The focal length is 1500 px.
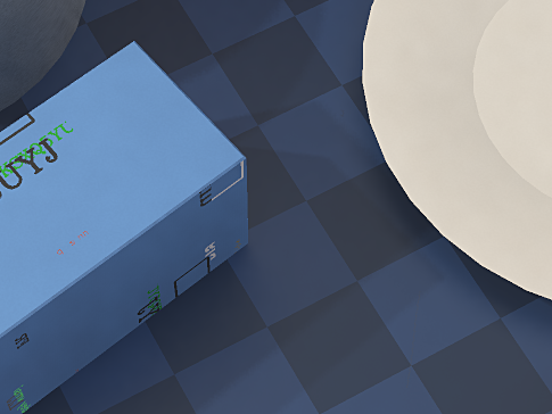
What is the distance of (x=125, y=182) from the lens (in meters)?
0.52

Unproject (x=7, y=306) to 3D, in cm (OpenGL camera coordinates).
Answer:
(-9.0, -3.3, -50.0)

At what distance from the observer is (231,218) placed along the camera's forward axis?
22.01 inches

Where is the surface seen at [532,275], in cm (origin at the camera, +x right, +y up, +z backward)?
(9.7, -2.6, -56.9)

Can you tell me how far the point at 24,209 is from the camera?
517 mm

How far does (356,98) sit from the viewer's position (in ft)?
2.04

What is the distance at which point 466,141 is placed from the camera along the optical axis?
0.60 meters

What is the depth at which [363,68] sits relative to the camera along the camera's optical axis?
609 millimetres

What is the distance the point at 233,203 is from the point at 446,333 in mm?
98

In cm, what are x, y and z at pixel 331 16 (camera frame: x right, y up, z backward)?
(2.4, 8.2, -63.9)

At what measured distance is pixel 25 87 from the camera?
61.7cm

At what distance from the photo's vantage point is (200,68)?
0.63 metres

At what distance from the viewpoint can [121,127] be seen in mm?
532
